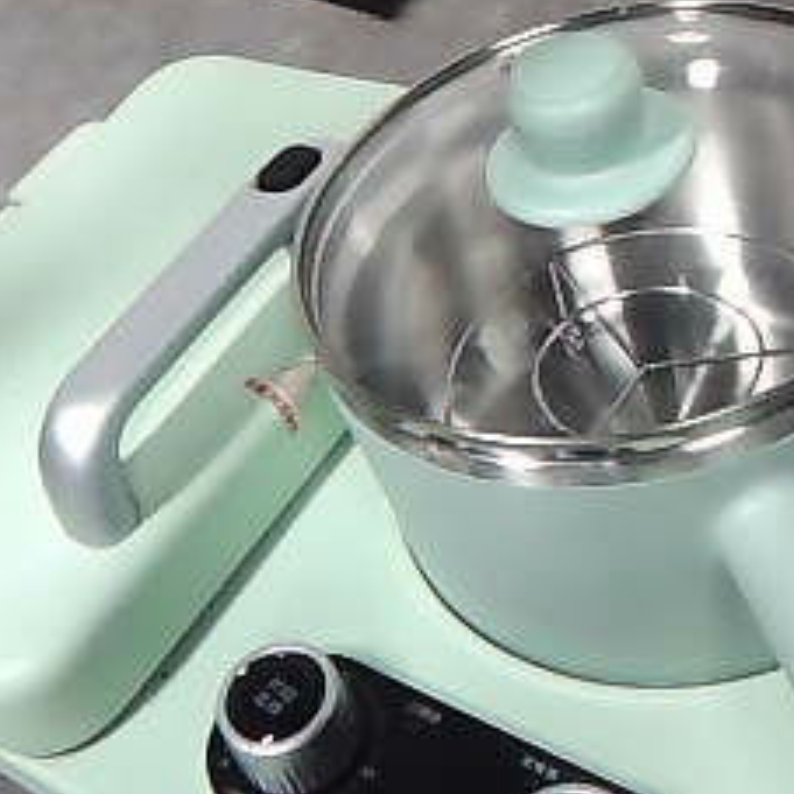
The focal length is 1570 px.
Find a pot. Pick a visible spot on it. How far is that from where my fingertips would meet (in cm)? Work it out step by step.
Where the fingertips would meet: pixel (313, 692), depth ≈ 12.3 cm
Pot: pixel (634, 267), depth ≈ 39.7 cm
Forward = object depth - fingertip depth = 39.7 - 12.3 = 27.4 cm
Right of the fingertips ≈ 8.3 cm
Down from the fingertips ≈ -4.1 cm
Distance = √(forward² + right² + down²) = √(27.4² + 8.3² + (-4.1)²) = 28.9 cm
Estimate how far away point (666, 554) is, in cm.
34.7
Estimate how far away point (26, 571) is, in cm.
43.3
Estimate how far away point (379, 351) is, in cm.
40.3
